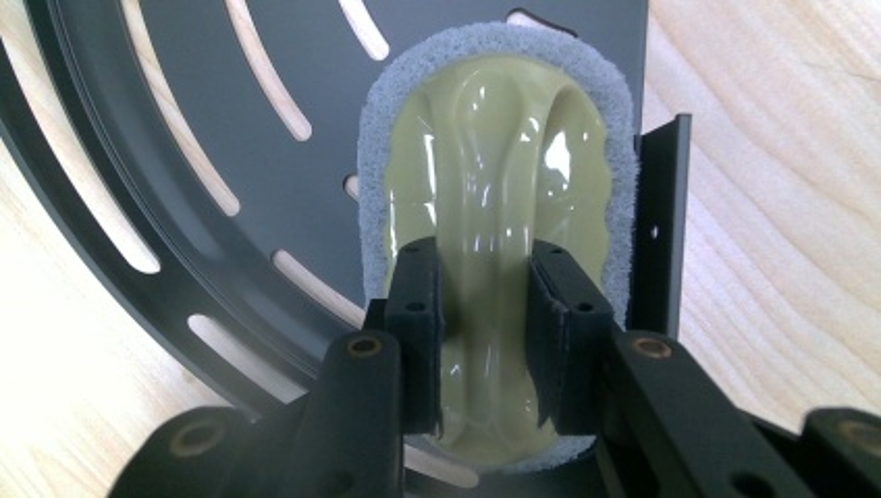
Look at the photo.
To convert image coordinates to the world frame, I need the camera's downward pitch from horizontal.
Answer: Approx. 82 degrees.
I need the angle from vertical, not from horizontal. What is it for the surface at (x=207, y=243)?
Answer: Approx. 85 degrees.
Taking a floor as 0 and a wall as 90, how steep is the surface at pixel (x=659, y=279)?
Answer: Approx. 86 degrees.
